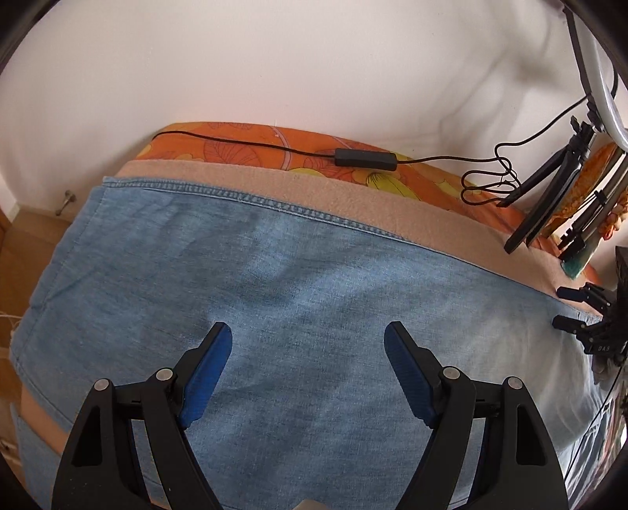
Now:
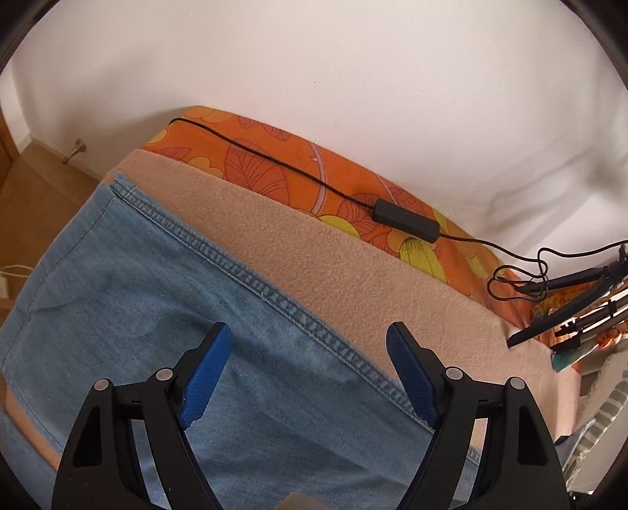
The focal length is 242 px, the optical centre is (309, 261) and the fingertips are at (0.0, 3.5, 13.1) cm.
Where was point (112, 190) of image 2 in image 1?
[104, 186]
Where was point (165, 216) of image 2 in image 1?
[156, 182]
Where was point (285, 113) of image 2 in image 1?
[244, 108]
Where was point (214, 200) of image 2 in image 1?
[200, 176]
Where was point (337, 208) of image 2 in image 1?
[302, 163]
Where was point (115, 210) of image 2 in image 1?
[110, 195]
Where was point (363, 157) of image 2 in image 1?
[317, 127]
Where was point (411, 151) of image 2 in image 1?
[353, 107]
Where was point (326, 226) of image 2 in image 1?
[295, 174]
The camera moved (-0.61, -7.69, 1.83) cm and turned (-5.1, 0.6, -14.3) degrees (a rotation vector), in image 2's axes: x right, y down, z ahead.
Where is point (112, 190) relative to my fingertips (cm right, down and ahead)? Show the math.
Match in image 1: (104, 186)
Lens distortion: too large to triangulate
Estimated depth ≈ 14.9 cm
Right of the camera ≈ -16.8 cm
Down from the camera ≈ -6.0 cm
Offset = (right, down, depth) - fingertips = (-16.8, -6.0, 14.9) - (0.0, 3.5, 13.1) = (-16.8, -9.5, 1.8) cm
Between the fingers? no
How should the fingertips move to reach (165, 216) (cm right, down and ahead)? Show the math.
Match in image 1: (156, 182)
Lens distortion: too large to triangulate
Estimated depth ≈ 14.9 cm
Right of the camera ≈ -10.3 cm
Down from the camera ≈ -3.2 cm
Offset = (right, down, depth) - fingertips = (-10.3, -3.2, 14.9) - (0.0, 3.5, 13.1) = (-10.3, -6.7, 1.8) cm
Between the fingers? no
